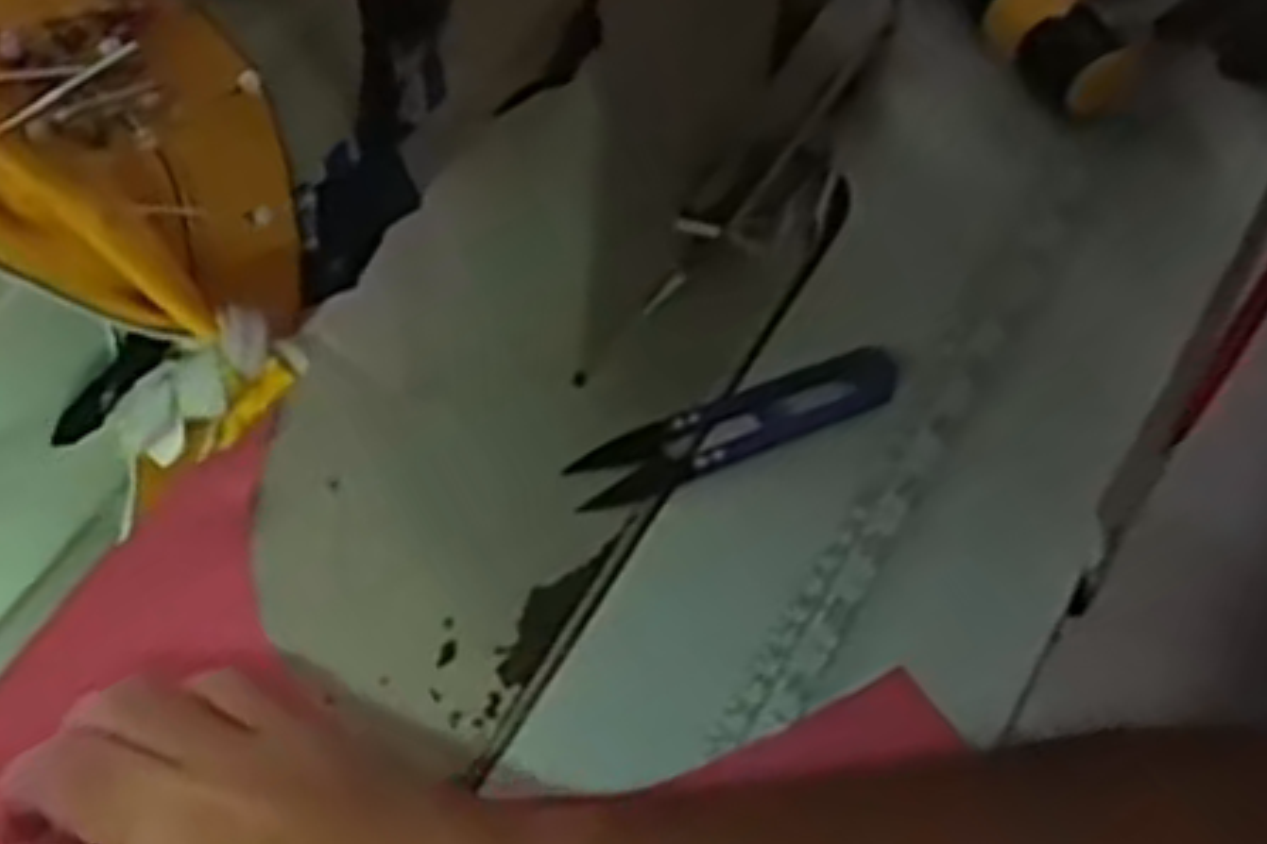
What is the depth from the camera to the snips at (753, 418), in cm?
48.8
